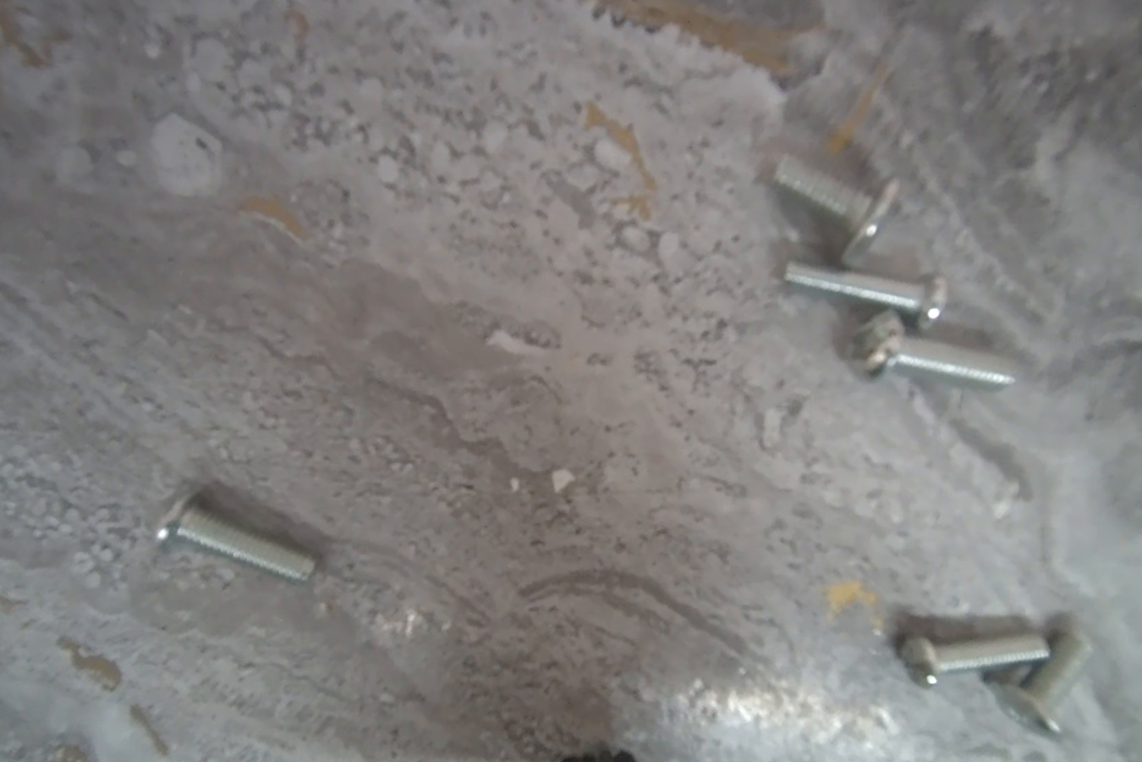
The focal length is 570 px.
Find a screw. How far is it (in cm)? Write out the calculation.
Location: (196, 527)
Edges: (165, 515), (314, 557)
Size in the image = √((314 - 165)² + (557 - 515)²) = 155 px
Real size ≈ 2.5 cm
Depth = focal length × real size / size in the image = 570 × 2.5 / 155 = 9.2 cm
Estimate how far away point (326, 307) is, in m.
0.086
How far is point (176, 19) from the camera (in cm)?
7.8
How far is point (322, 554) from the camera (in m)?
0.094
